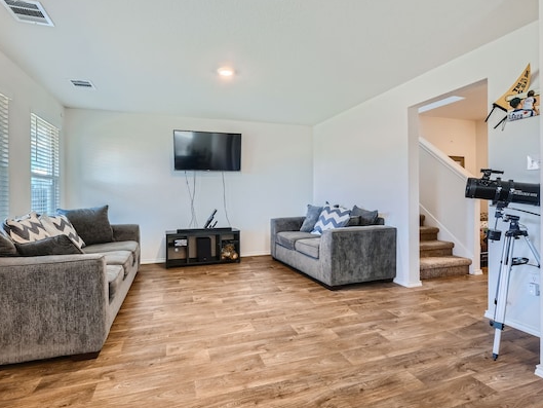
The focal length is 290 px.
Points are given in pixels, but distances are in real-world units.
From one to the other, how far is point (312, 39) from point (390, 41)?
0.65 metres

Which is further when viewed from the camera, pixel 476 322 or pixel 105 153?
pixel 105 153

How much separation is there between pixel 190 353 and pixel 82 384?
2.00 feet

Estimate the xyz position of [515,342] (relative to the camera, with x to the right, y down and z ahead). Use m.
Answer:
(1.75, 0.99, 2.11)

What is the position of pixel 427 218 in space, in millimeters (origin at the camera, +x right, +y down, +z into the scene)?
(2448, 221, 4571)

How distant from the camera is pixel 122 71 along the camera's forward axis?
2.88m

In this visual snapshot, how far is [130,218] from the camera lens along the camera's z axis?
4.40m

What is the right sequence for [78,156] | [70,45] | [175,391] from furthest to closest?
[78,156]
[70,45]
[175,391]

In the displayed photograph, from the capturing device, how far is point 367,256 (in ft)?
10.9

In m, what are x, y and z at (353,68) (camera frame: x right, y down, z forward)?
(0.82, -1.35, 2.85)

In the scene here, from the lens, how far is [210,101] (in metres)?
3.83

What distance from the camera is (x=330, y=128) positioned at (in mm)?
4804

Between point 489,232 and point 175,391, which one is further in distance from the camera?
point 489,232

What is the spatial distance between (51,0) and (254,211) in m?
3.69

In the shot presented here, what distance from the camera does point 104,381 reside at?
1638 millimetres

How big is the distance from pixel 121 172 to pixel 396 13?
403 centimetres

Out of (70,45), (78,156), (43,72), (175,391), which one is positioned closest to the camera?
(175,391)

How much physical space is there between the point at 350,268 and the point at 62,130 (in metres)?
4.27

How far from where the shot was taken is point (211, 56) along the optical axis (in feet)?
8.44

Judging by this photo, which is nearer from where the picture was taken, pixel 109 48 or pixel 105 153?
pixel 109 48

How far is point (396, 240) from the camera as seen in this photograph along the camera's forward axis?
136 inches

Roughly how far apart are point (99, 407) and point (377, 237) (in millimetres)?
2888

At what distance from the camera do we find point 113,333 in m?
2.20
